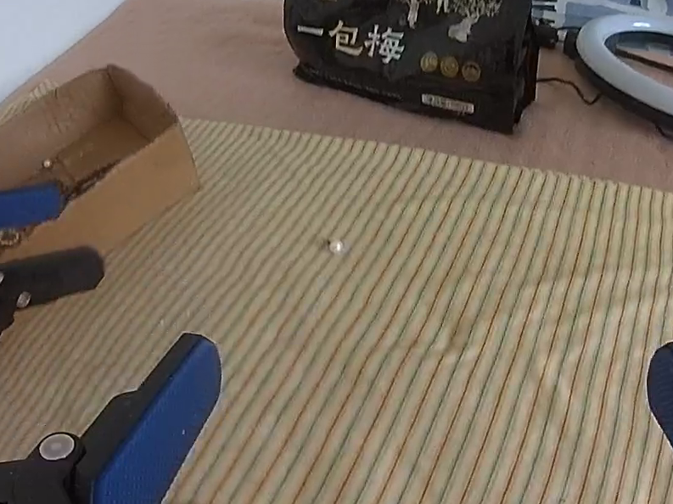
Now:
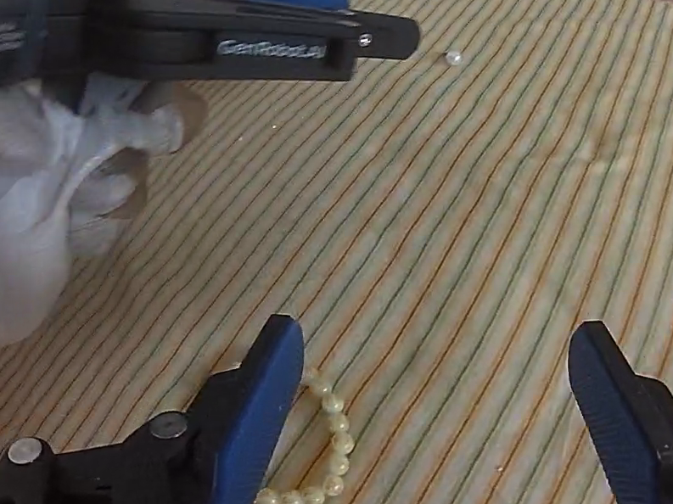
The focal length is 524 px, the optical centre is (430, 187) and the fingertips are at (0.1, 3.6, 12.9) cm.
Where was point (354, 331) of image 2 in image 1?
[262, 495]
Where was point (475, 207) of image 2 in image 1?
[350, 395]
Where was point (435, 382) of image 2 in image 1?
out of view
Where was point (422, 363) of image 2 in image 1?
out of view
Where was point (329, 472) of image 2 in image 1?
out of view
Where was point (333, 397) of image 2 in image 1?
out of view
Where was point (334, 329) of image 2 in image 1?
[247, 493]
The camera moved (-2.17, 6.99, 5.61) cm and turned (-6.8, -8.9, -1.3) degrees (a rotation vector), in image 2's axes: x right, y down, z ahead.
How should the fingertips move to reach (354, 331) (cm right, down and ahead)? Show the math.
Same point in image 1: (262, 495)
Lens distortion: too large to triangulate
Depth by eye ≈ 18.9 cm
Right of the camera ≈ -2.8 cm
Down from the camera ≈ 5.4 cm
From the fingertips = (right, down, depth) − fingertips = (-2.8, 5.4, 18.9) − (0.1, 3.6, 12.9) = (-2.9, 1.8, 6.0) cm
If I closed now, would that point be between the fingertips? no
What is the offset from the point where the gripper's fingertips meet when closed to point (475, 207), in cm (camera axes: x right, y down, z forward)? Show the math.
Same point in image 1: (350, 395)
Lens distortion: too large to triangulate
Depth by eye ≈ 22.0 cm
Right of the camera = (x − centre x) × depth ÷ focal length = (475 − 430) × 22.0 ÷ 524 = 1.9 cm
Down from the camera = (y − centre y) × depth ÷ focal length = (207 − 187) × 22.0 ÷ 524 = 0.8 cm
From the fingertips = (right, down, depth) − fingertips = (1.9, 0.8, 22.0) − (0.1, 3.6, 12.9) = (1.8, -2.8, 9.1) cm
If I closed now, would that point be between the fingertips? no
